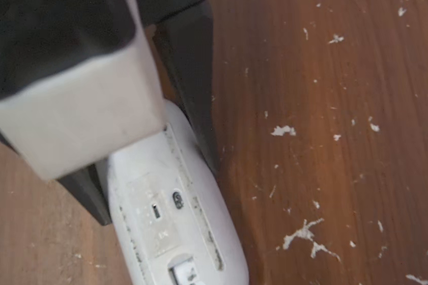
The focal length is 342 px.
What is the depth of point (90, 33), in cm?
6.3
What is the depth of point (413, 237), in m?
0.19
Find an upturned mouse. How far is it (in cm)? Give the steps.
Pixel: (176, 215)
Opposite edges: (117, 237), (224, 201)
Span in the image = √((224 − 117)² + (237 − 201)²) = 113 px
Real span ≈ 5.5 cm
Distance from the camera = focal length × real span ÷ span in the image = 342 × 5.5 ÷ 113 = 16.6 cm
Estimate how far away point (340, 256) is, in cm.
18.7
